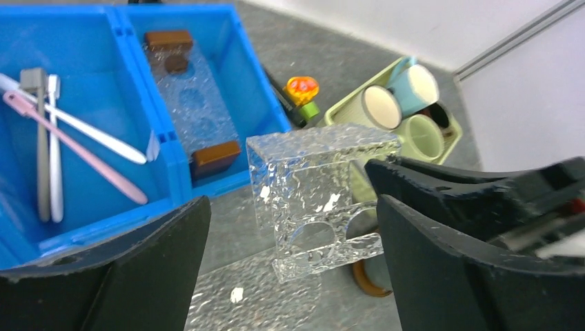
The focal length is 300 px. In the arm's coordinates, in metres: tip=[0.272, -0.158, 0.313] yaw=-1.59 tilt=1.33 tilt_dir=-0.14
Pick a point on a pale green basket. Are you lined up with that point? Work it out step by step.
Pale green basket: pixel (364, 194)
Going straight down, the gripper lands at: (192, 263)
Gap right in the image: about 0.087 m
Gap up in the image: about 0.034 m
Image right, in the arm's axes = (cos(yaw), sin(yaw)) = (cos(-1.59), sin(-1.59)) = (-0.019, -1.000)
Image up, in the arm's axes = (-sin(yaw), cos(yaw)) = (1.000, -0.019)
Move = gap right * image right + gap up * image up = 0.087 * (-0.019, -1.000) + 0.034 * (1.000, -0.019) = (0.032, -0.088) m
New position = tip + move = (0.272, -0.158) + (0.032, -0.088) = (0.304, -0.246) m
Length of the move = sqrt(0.032^2 + (-0.088)^2) = 0.094 m
Lined up (within 0.02 m)? 0.094 >= 0.02, so no
